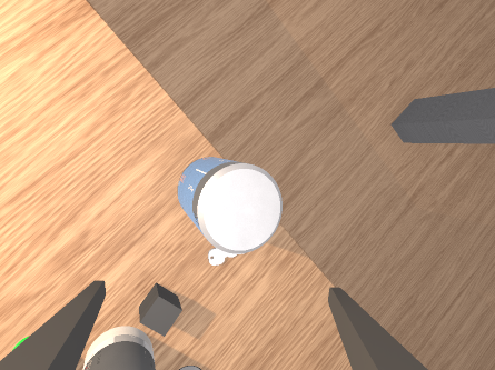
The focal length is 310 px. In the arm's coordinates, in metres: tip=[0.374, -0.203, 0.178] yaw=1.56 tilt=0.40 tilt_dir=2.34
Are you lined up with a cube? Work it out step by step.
Cube: pixel (159, 309)
Where the gripper would land: (162, 197)
Gap right in the picture ≈ -0.003 m
Gap up in the picture ≈ -0.107 m
Picture right, in the arm's axes = (cos(yaw), sin(yaw)) = (cos(1.56), sin(1.56)) = (0.011, 1.000)
Picture up, in the arm's axes = (-sin(yaw), cos(yaw)) = (-1.000, 0.011)
Move = gap right · picture right + gap up · picture up = -0.003 · (0.011, 1.000) + (-0.107) · (-1.000, 0.011) = (0.107, -0.004) m
Goal = tip + move = (0.374, -0.203) + (0.107, -0.004) = (0.481, -0.207) m
Length of the move = √(0.107² + (-0.004)²) = 0.107 m
Lined up (within 0.02 m)? 0.107 ≥ 0.02, so no
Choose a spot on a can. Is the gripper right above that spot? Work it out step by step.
Can: pixel (230, 202)
Where the gripper would land: (162, 197)
Gap right in the picture ≈ 0.042 m
Gap up in the picture ≈ 0.014 m
Picture right, in the arm's axes = (cos(yaw), sin(yaw)) = (cos(1.56), sin(1.56)) = (0.011, 1.000)
Picture up, in the arm's axes = (-sin(yaw), cos(yaw)) = (-1.000, 0.011)
Move = gap right · picture right + gap up · picture up = 0.042 · (0.011, 1.000) + 0.014 · (-1.000, 0.011) = (-0.014, 0.042) m
Goal = tip + move = (0.374, -0.203) + (-0.014, 0.042) = (0.360, -0.161) m
Length of the move = √((-0.014)² + 0.042²) = 0.044 m
Lined up (within 0.02 m)? 0.044 ≥ 0.02, so no
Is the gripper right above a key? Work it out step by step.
Key: pixel (218, 256)
Where the gripper would land: (162, 197)
Gap right in the picture ≈ 0.066 m
Gap up in the picture ≈ -0.068 m
Picture right, in the arm's axes = (cos(yaw), sin(yaw)) = (cos(1.56), sin(1.56)) = (0.011, 1.000)
Picture up, in the arm's axes = (-sin(yaw), cos(yaw)) = (-1.000, 0.011)
Move = gap right · picture right + gap up · picture up = 0.066 · (0.011, 1.000) + (-0.068) · (-1.000, 0.011) = (0.069, 0.065) m
Goal = tip + move = (0.374, -0.203) + (0.069, 0.065) = (0.443, -0.138) m
Length of the move = √(0.069² + 0.065²) = 0.095 m
Lined up (within 0.02 m)? 0.095 ≥ 0.02, so no
